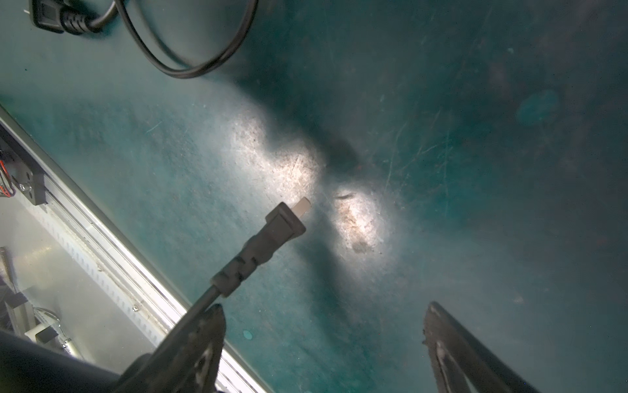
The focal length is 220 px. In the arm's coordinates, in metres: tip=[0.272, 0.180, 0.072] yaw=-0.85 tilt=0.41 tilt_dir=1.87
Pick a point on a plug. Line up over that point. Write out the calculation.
Plug: at (60, 18)
Going straight down, the gripper lands at: (355, 243)
Offset right in the image: about -0.245 m
Offset up in the image: about 0.147 m
Image right, in the arm's axes = (cos(yaw), sin(yaw)) = (cos(-0.85), sin(-0.85)) = (0.660, -0.751)
Image up, in the arm's axes = (-sin(yaw), cos(yaw)) = (0.751, 0.660)
Move = offset right * image right + offset up * image up = -0.245 * (0.660, -0.751) + 0.147 * (0.751, 0.660) = (-0.051, 0.281) m
Goal = tip + move = (0.272, 0.180) + (-0.051, 0.281) = (0.221, 0.461) m
Distance to move = sqrt((-0.051)^2 + 0.281^2) = 0.286 m
Lined up already (within 0.02 m)? 0.286 >= 0.02, so no
